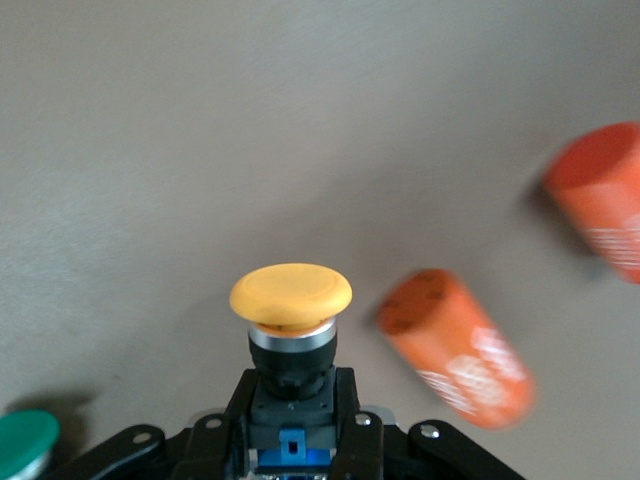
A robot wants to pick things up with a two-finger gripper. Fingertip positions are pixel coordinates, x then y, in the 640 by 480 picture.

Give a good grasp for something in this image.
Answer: [[401, 380], [493, 305]]

